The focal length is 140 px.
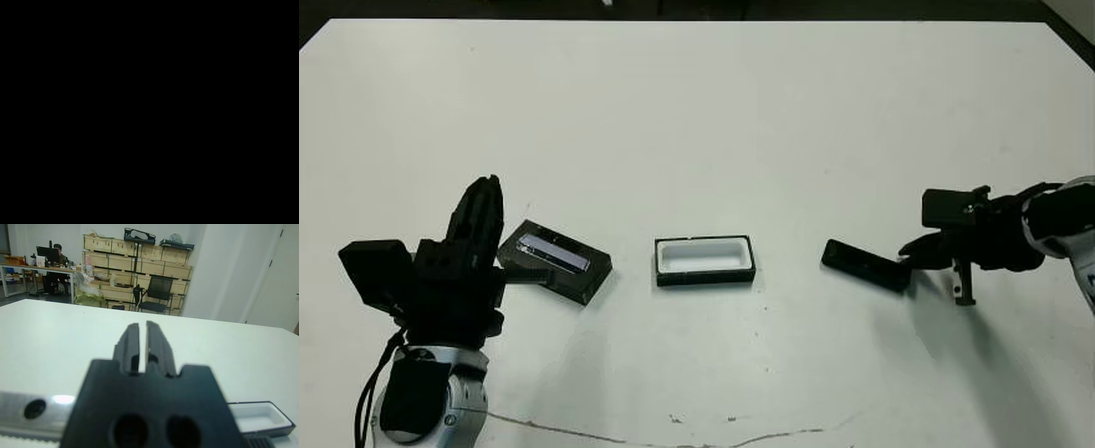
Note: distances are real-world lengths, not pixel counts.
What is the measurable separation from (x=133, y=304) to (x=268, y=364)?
245.2cm

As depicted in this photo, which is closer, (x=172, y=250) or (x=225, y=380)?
(x=225, y=380)

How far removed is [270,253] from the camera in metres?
2.20

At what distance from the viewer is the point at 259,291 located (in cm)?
239.5

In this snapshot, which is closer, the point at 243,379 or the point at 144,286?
the point at 243,379

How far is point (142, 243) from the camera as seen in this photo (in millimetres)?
2605

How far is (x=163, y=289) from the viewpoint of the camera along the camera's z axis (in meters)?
2.36

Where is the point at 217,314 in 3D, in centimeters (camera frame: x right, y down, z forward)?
(145.2, -42.3, 264.4)

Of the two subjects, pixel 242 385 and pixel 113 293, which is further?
pixel 113 293

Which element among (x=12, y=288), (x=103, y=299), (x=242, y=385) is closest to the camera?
(x=242, y=385)

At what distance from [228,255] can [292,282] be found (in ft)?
3.29

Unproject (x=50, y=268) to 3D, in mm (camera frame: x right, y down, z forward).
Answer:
(-1737, -1310, 2626)

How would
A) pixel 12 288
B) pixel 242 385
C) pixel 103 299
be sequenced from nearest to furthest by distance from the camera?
pixel 242 385 < pixel 103 299 < pixel 12 288

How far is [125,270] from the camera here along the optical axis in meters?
2.69

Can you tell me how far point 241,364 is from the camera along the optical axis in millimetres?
368

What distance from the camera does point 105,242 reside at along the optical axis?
8.506 ft

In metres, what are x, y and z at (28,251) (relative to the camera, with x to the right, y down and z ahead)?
(-2.693, -2.030, 3.205)

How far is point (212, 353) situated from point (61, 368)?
386 millimetres

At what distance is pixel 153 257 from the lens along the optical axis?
2696 mm

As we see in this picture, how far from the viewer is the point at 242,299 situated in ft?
8.17

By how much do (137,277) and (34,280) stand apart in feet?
8.15

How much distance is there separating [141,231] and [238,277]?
1930 mm

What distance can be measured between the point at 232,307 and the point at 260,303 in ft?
1.34
